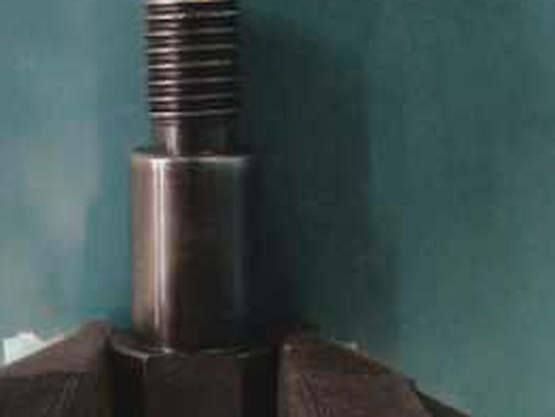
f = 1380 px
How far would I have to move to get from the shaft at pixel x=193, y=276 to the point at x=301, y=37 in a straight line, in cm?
Approximately 2.9 centimetres.

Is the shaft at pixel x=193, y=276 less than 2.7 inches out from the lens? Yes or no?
No.

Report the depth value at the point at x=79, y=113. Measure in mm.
152 millimetres.

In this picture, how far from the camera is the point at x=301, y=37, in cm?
About 15.2 centimetres from the camera.

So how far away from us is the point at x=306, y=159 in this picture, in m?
It's roughly 0.156 metres from the lens.

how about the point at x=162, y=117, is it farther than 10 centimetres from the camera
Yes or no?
Yes.

